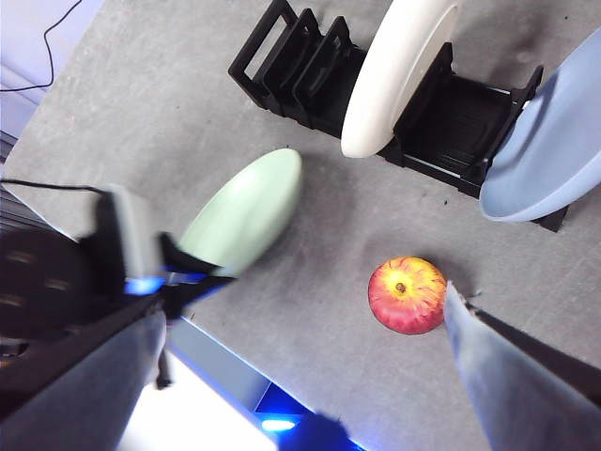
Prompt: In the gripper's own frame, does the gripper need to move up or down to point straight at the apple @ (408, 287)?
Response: Down.

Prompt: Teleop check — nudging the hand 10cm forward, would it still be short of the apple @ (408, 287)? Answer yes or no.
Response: Yes.

